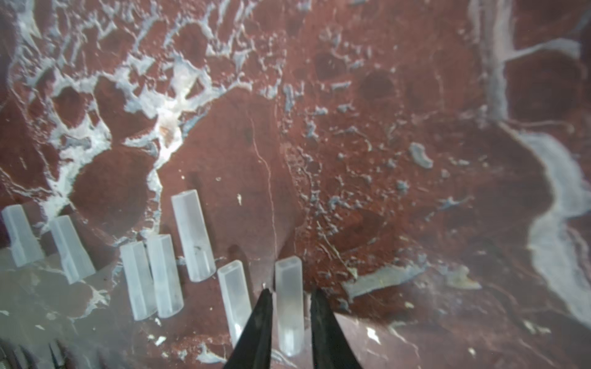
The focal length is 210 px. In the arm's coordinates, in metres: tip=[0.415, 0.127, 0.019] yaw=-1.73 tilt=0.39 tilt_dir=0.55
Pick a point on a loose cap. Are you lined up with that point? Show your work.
Loose cap: at (288, 307)
Where the gripper would land: (291, 299)
Error right in the picture: about -0.001 m
Error up in the picture: about -0.001 m
Picture right, in the arm's axes = (cos(yaw), sin(yaw)) = (cos(-1.73), sin(-1.73)) = (-0.159, -0.987)
Picture up, in the arm's axes = (-sin(yaw), cos(yaw)) = (0.987, -0.159)
Move = error right * picture right + error up * picture up = -0.001 * (-0.159, -0.987) + (-0.001) * (0.987, -0.159) = (-0.001, 0.001) m
Goal = tip + move = (0.415, 0.127) + (-0.001, 0.001) = (0.414, 0.128) m
Distance to move = sqrt((-0.001)^2 + 0.001^2) = 0.001 m
Lined up (within 0.02 m)? 0.001 < 0.02, so yes
